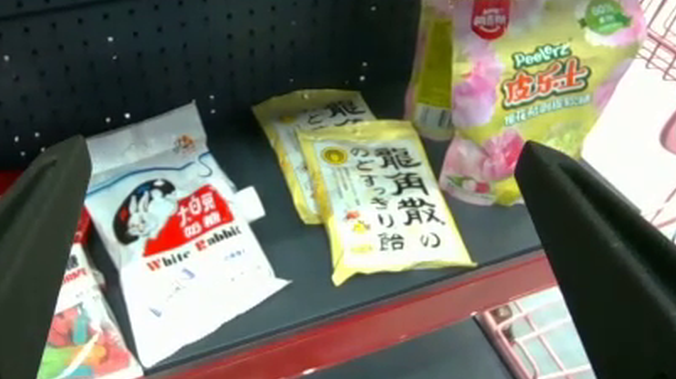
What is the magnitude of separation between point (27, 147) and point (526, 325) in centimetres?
81.4

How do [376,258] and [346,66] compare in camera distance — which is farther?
[346,66]

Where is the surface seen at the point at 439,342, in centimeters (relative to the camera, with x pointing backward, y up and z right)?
(-92.2, -24.8, 15.9)

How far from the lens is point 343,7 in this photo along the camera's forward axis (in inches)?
24.70

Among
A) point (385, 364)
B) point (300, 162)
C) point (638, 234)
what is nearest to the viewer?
point (638, 234)

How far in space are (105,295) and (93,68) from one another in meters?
0.236

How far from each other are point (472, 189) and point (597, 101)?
13.7 cm

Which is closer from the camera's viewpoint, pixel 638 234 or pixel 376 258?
pixel 638 234

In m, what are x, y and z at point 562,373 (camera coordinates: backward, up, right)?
(-0.910, -0.285, 0.343)

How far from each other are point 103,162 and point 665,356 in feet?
1.630

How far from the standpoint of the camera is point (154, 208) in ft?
1.579

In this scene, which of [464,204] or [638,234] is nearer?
[638,234]

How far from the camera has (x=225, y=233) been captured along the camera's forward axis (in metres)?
0.485

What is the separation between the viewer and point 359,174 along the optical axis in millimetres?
564

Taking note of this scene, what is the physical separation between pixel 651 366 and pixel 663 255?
1.9 cm

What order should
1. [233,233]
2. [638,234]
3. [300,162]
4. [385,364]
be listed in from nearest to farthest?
[638,234]
[233,233]
[300,162]
[385,364]

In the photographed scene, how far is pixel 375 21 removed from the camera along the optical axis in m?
0.660

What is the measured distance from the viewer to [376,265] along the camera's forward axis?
505 mm

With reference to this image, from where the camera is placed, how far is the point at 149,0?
1.708 ft

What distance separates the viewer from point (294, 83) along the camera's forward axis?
0.664m

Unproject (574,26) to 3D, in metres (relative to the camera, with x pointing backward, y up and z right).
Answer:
(-0.511, 0.143, 0.204)

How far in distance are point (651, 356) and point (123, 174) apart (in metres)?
0.479

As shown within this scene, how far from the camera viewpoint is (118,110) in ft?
1.904
